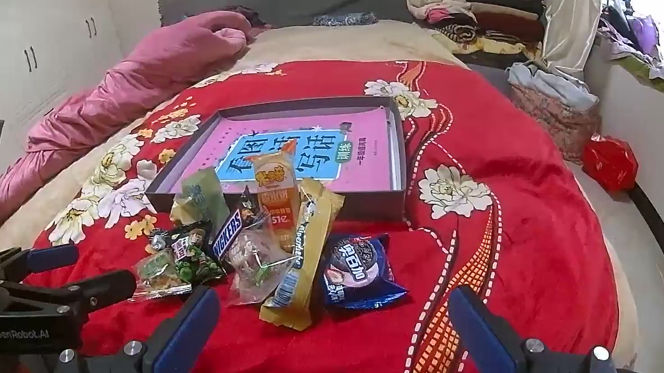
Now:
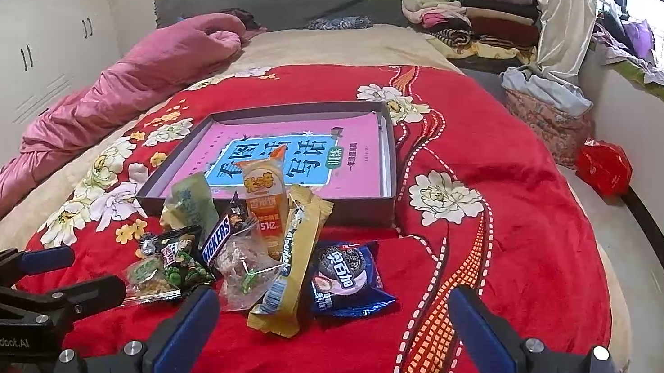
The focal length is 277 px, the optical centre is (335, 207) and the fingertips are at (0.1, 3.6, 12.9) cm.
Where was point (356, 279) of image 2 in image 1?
[368, 271]
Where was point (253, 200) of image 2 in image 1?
[264, 193]
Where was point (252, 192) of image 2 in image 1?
[263, 186]
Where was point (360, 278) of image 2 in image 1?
[371, 270]
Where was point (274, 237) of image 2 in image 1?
[285, 230]
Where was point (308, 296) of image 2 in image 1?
[320, 289]
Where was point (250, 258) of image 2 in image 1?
[262, 251]
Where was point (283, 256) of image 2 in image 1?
[295, 249]
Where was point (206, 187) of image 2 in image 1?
[216, 182]
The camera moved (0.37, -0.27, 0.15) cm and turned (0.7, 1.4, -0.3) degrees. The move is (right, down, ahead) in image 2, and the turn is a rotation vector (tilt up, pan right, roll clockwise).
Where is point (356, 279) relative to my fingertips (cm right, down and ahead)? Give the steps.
Same point in image 1: (368, 271)
Lens distortion: small
Without the rotation = (368, 271) rotated by (-0.7, -1.4, 0.3) degrees = (361, 275)
Disparity in x = 361 - 356 = 5 px, too small to triangulate
Estimated depth ~ 19.4 cm
Right of the camera = (x - centre x) * depth / focal length = (356 - 335) * 19.4 / 277 = 1.5 cm
Down from the camera = (y - centre y) * depth / focal length = (279 - 207) * 19.4 / 277 = 5.0 cm
From the fingertips = (right, down, depth) - fingertips = (1.5, 5.0, 19.4) - (0.1, 3.6, 12.9) = (1.4, 1.4, 6.5) cm
Between the fingers? no
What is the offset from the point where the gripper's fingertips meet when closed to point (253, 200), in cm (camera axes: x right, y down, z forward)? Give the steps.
Same point in image 1: (264, 193)
Lens distortion: small
Without the rotation = (264, 193) rotated by (-0.7, -1.4, 0.3) degrees = (257, 196)
Disparity in x = 257 - 253 = 4 px, too small to triangulate
Estimated depth ~ 22.2 cm
Right of the camera ~ -6.8 cm
Down from the camera ~ -0.6 cm
From the fingertips = (right, down, depth) - fingertips = (-6.8, -0.6, 22.2) - (0.1, 3.6, 12.9) = (-6.9, -4.2, 9.3) cm
Between the fingers? no
